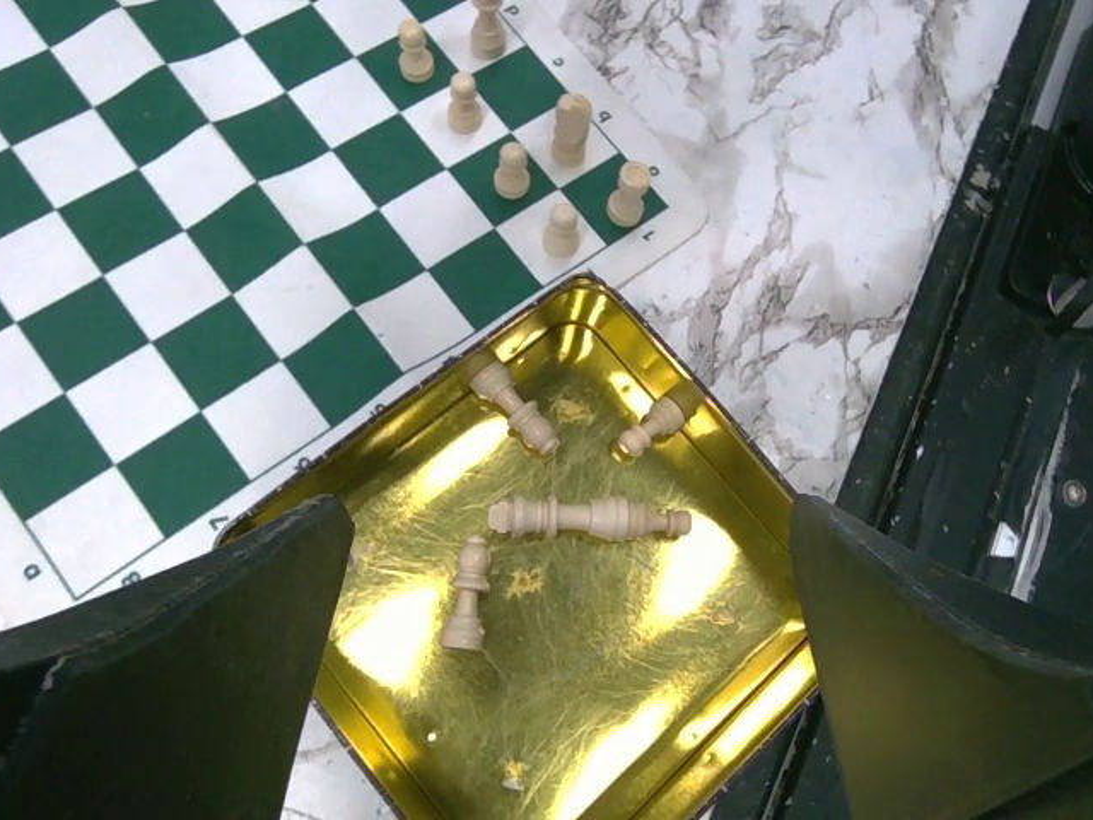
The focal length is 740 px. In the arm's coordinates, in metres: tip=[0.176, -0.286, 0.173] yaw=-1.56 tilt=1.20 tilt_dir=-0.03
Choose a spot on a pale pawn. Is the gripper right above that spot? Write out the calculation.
Pale pawn: at (492, 385)
Spot straight below the gripper: (532, 587)
Offset right in the image ≈ -0.019 m
Offset up in the image ≈ 0.078 m
Image right, in the arm's axes = (cos(yaw), sin(yaw)) = (cos(-1.56), sin(-1.56)) = (0.011, -1.000)
Image up, in the arm's axes = (-sin(yaw), cos(yaw)) = (1.000, 0.011)
Move = offset right × image right + offset up × image up = -0.019 × (0.011, -1.000) + 0.078 × (1.000, 0.011) = (0.078, 0.020) m
Goal = tip + move = (0.176, -0.286) + (0.078, 0.020) = (0.254, -0.266) m
Length of the move = √(0.078² + 0.020²) = 0.081 m
Lined up (within 0.02 m)? 0.081 ≥ 0.02, so no
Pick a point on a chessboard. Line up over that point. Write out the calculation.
Chessboard: at (200, 240)
Spot straight below the gripper: (532, 587)
Offset right in the image ≈ -0.147 m
Offset up in the image ≈ 0.145 m
Image right, in the arm's axes = (cos(yaw), sin(yaw)) = (cos(-1.56), sin(-1.56)) = (0.011, -1.000)
Image up, in the arm's axes = (-sin(yaw), cos(yaw)) = (1.000, 0.011)
Move = offset right × image right + offset up × image up = -0.147 × (0.011, -1.000) + 0.145 × (1.000, 0.011) = (0.143, 0.149) m
Goal = tip + move = (0.176, -0.286) + (0.143, 0.149) = (0.319, -0.137) m
Length of the move = √(0.143² + 0.149²) = 0.207 m
Already lined up (within 0.02 m)? 0.207 ≥ 0.02, so no
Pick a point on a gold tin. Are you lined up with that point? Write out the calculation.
Gold tin: at (639, 675)
Spot straight below the gripper: (532, 587)
Offset right in the image ≈ 0.044 m
Offset up in the image ≈ -0.032 m
Image right, in the arm's axes = (cos(yaw), sin(yaw)) = (cos(-1.56), sin(-1.56)) = (0.011, -1.000)
Image up, in the arm's axes = (-sin(yaw), cos(yaw)) = (1.000, 0.011)
Move = offset right × image right + offset up × image up = 0.044 × (0.011, -1.000) + (-0.032) × (1.000, 0.011) = (-0.032, -0.044) m
Goal = tip + move = (0.176, -0.286) + (-0.032, -0.044) = (0.144, -0.330) m
Length of the move = √((-0.032)² + (-0.044)²) = 0.054 m
Lined up (within 0.02 m)? 0.054 ≥ 0.02, so no
